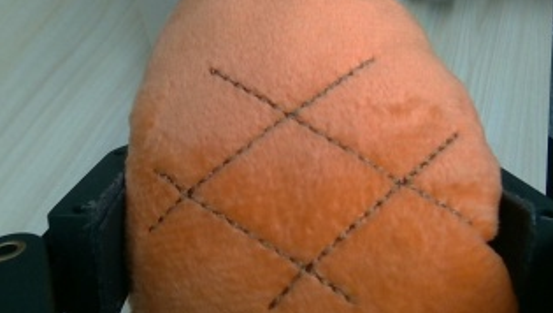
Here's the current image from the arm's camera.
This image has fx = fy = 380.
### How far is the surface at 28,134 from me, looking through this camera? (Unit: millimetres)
roughly 251 millimetres

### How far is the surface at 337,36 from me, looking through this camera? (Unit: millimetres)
roughly 65 millimetres

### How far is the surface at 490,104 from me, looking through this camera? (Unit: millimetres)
roughly 315 millimetres

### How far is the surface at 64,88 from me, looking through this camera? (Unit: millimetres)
roughly 268 millimetres

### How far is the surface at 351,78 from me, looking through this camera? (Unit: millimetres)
roughly 63 millimetres

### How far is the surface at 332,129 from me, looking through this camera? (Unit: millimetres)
roughly 62 millimetres

